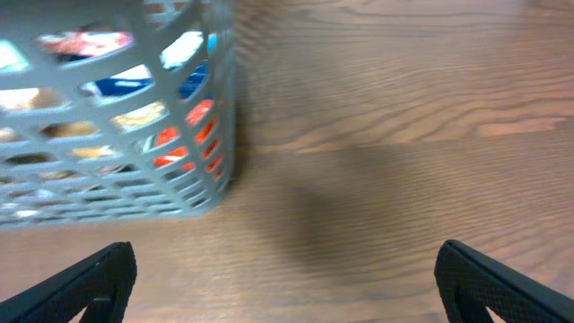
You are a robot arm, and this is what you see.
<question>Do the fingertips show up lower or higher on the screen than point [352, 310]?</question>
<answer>higher</answer>
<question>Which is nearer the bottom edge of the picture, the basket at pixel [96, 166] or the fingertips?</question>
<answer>the fingertips</answer>
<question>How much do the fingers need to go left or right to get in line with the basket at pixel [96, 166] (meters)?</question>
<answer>0.109 m left</answer>
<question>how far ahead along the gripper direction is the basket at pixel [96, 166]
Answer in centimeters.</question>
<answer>about 7.7 cm</answer>
